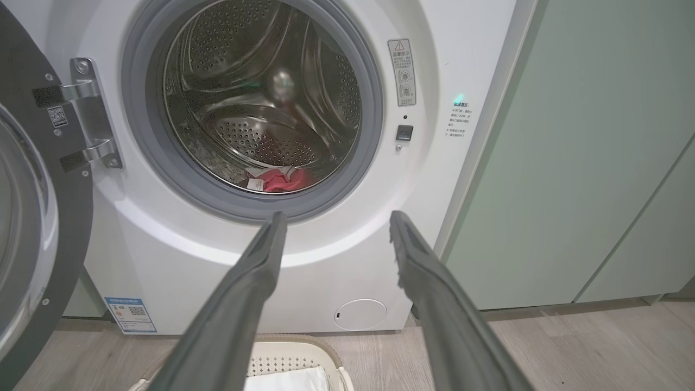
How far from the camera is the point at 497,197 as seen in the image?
452 millimetres

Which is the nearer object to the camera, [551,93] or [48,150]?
[48,150]

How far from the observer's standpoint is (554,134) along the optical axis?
15.86 inches

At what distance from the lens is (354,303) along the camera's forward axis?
548 mm

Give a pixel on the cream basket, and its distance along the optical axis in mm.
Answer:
[294,361], 470 mm

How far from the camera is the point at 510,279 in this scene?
0.57 metres

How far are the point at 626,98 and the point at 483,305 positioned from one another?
1.595 feet

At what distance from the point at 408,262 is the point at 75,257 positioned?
43.8 cm

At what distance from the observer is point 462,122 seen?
367 millimetres

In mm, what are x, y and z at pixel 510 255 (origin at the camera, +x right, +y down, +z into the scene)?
(333, 139, 534)

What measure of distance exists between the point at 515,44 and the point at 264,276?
1.314 ft

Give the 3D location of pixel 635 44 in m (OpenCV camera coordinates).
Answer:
(0.408, -0.201, 0.349)

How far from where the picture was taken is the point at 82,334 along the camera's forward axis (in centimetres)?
56.2

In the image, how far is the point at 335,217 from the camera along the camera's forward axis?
0.45 metres

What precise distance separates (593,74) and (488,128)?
161 millimetres

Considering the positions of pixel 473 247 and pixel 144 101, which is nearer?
pixel 144 101

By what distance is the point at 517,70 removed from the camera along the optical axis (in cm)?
34.7

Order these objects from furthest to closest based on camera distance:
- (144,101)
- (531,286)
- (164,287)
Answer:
(531,286), (164,287), (144,101)

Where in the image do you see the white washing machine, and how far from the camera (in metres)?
[348,255], 0.475 metres
